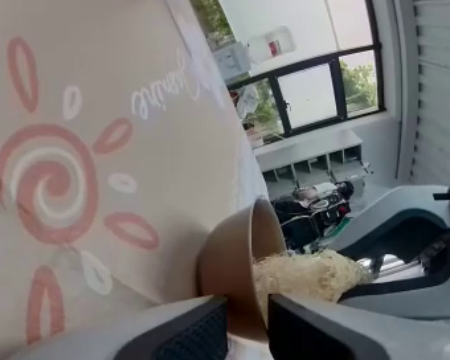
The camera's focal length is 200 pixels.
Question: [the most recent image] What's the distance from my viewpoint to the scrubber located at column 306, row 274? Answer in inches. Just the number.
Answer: 4.0

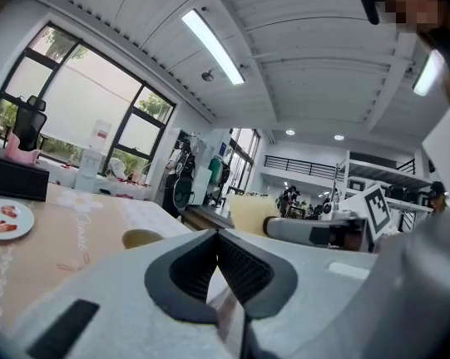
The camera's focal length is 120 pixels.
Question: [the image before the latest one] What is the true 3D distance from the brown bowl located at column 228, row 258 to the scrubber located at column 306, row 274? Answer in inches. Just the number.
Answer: 1.9

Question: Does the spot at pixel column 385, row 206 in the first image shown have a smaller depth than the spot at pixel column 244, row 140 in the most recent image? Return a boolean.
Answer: true

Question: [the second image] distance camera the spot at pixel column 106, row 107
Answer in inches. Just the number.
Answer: 65.1

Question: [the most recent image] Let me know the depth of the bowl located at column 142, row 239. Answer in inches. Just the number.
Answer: 11.2

